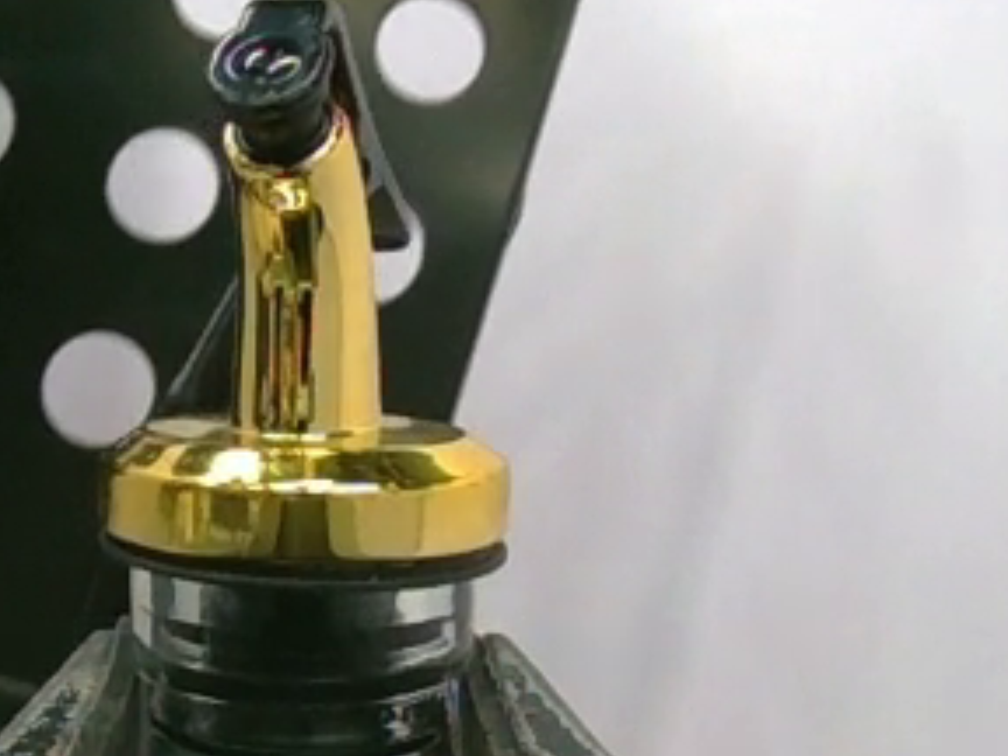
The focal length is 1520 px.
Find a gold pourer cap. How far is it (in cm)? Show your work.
Position in the image: (295, 488)
Edges: (306, 1), (306, 572)
Apparent span = 572 - 1 = 571 px
True span ≈ 4.8 cm
Distance from the camera = focal length · true span / apparent span = 1520 · 4.8 / 571 = 12.8 cm
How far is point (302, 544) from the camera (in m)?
0.126
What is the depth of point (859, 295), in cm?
39.6
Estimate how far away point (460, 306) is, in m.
0.305
